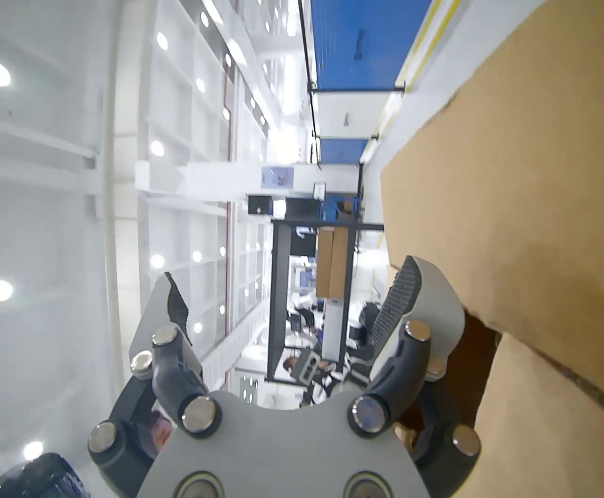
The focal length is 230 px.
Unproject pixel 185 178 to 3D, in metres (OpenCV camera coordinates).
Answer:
(-2.167, -1.473, 4.410)

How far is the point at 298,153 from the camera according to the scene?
5.415m

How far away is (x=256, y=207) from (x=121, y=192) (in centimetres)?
230.9

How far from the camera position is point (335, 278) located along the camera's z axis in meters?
0.953

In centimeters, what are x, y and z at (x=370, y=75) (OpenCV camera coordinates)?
(78.5, -191.2, 230.3)

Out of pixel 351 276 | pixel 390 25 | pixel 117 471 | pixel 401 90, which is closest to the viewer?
pixel 117 471

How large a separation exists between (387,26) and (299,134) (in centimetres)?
381.4

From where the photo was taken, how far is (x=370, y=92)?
2.514m

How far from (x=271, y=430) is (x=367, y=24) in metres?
2.679

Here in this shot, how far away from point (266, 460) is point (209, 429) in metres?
0.019

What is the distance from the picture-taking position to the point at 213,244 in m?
5.770

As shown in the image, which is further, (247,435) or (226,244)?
(226,244)

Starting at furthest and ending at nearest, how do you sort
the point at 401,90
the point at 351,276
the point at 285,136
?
the point at 285,136, the point at 401,90, the point at 351,276

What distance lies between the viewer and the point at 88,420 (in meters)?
3.154

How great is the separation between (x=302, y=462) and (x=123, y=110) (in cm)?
458.9

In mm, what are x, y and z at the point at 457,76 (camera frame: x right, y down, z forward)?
(1087, -1208, 1408)

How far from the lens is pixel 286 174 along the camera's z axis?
407.1 centimetres

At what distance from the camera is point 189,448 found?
2.56 inches

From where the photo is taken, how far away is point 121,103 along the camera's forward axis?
3155 mm

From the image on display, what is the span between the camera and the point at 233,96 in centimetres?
492.7

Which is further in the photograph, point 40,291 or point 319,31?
point 40,291

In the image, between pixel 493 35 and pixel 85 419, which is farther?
pixel 85 419

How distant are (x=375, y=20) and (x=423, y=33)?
1.510ft
